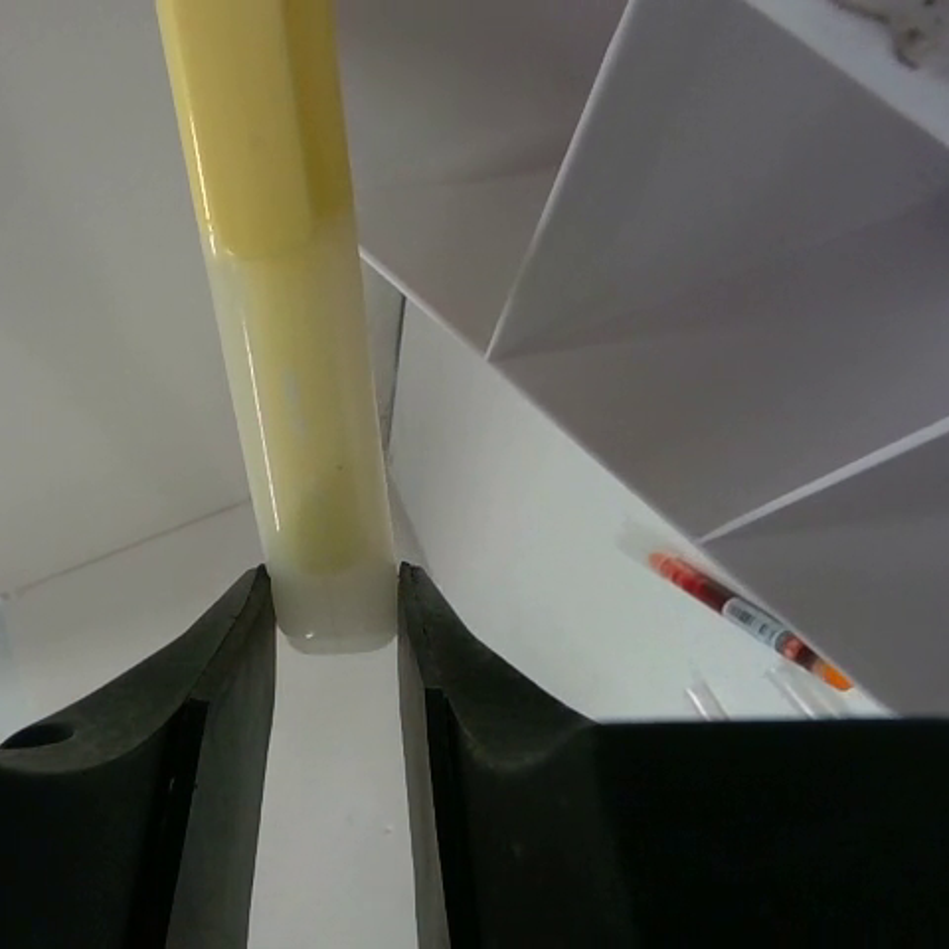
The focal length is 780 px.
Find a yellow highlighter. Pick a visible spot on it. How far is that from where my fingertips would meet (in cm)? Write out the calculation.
Where the fingertips would meet: at (339, 581), depth: about 14.9 cm
Yellow highlighter: at (252, 64), depth: about 10.3 cm
Ahead = object depth - fingertip depth = 10.3 - 14.9 = -4.6 cm
Right of the fingertips: about -1.0 cm
Down from the fingertips: about -7.4 cm
Distance = sqrt(ahead^2 + right^2 + down^2) = sqrt((-4.6)^2 + (-1.0)^2 + (-7.4)^2) = 8.8 cm
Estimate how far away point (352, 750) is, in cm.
98.7
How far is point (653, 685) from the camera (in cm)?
43.4
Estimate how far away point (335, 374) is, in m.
0.125
